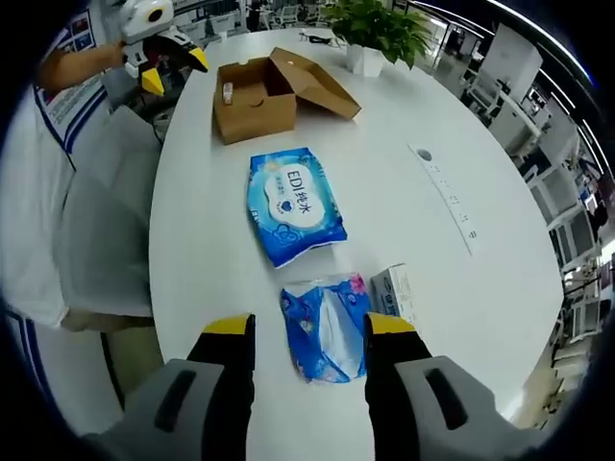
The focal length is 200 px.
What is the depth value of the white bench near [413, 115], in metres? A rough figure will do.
0.48 metres

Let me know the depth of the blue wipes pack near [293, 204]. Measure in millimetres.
278 millimetres

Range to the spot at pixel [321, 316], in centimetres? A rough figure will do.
20 centimetres

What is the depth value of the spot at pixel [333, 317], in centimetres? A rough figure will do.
20 centimetres

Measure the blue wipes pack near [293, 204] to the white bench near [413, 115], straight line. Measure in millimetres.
492 millimetres

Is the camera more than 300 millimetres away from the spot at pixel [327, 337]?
nope

